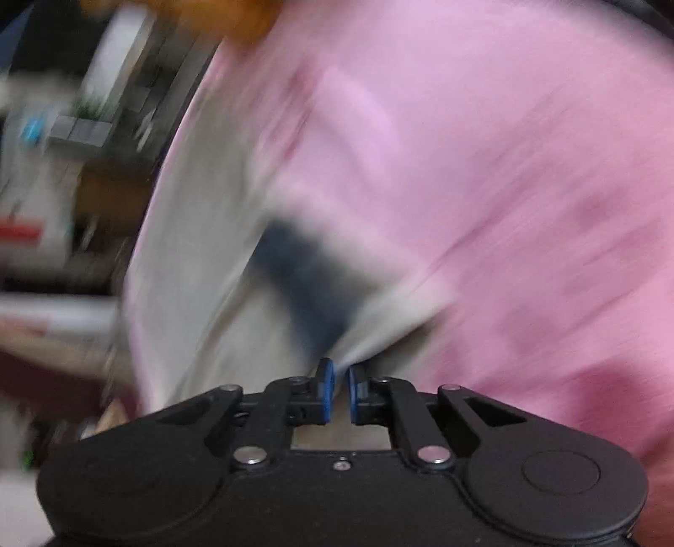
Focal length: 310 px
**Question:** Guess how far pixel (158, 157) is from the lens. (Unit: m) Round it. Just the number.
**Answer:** 1.87

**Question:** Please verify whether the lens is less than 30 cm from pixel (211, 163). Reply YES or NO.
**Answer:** NO

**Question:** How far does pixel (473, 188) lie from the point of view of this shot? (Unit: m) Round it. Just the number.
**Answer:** 0.15

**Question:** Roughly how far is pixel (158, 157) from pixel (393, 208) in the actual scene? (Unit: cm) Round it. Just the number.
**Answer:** 239

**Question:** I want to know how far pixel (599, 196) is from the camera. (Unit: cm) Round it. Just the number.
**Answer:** 10

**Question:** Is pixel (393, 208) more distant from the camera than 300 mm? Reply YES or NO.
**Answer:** NO

